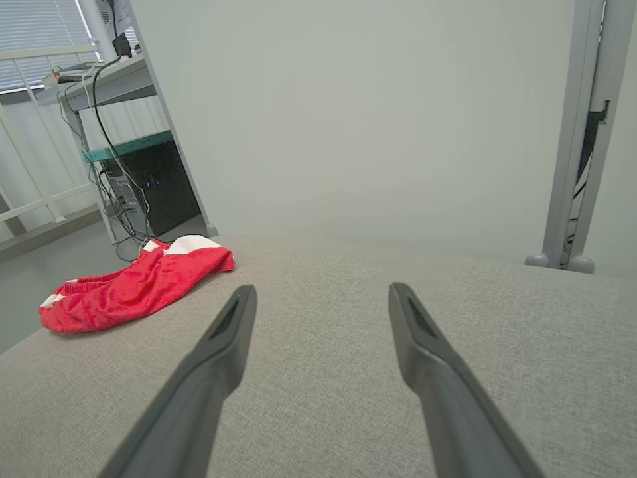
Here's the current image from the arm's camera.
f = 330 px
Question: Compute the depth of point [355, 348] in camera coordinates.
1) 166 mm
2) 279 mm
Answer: 2

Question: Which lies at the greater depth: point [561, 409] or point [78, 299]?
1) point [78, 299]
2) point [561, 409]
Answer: 1

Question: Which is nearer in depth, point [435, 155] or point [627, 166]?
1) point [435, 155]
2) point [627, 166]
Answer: 2

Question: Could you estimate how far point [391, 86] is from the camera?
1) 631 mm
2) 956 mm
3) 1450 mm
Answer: 1

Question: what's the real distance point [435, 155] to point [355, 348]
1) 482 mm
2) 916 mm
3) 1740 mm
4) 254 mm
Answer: 1

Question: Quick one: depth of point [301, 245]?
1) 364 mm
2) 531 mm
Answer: 2

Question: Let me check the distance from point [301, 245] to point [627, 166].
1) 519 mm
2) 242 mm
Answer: 1

